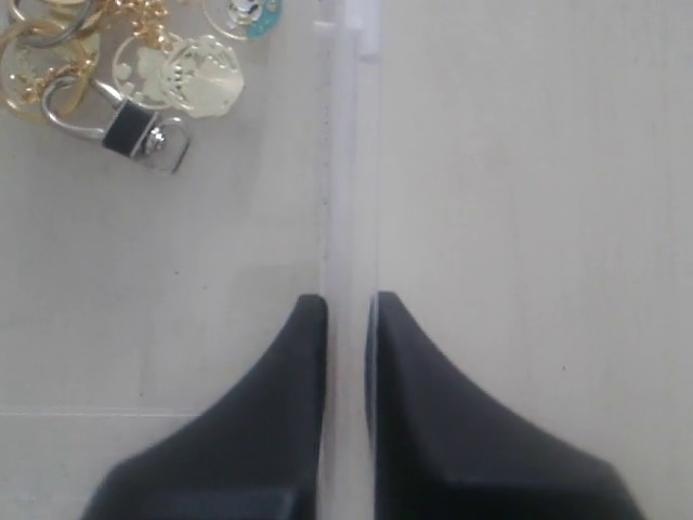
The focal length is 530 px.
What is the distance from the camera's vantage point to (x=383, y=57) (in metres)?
0.187

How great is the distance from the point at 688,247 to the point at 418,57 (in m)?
0.114

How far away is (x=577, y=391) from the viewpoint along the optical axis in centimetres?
17.6

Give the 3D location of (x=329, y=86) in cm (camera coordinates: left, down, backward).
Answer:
(0.5, -5.2, -18.4)

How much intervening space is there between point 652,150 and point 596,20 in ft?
0.168

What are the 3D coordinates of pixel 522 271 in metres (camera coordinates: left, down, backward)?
(-0.060, 0.012, -0.180)

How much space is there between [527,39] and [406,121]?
5.4cm

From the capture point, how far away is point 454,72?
0.188 m

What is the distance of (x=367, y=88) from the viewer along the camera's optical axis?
18.5 centimetres

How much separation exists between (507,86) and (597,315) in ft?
0.277

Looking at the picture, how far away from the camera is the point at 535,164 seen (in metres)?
0.185

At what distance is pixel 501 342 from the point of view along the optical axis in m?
0.176

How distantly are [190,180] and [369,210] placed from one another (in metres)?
0.060

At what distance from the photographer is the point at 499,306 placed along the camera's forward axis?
0.178 metres

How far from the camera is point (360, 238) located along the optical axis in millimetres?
177

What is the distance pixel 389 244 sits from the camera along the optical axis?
0.178 metres

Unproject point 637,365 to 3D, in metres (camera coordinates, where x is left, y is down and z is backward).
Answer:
(-0.097, 0.043, -0.178)

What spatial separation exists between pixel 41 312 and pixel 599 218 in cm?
18.5
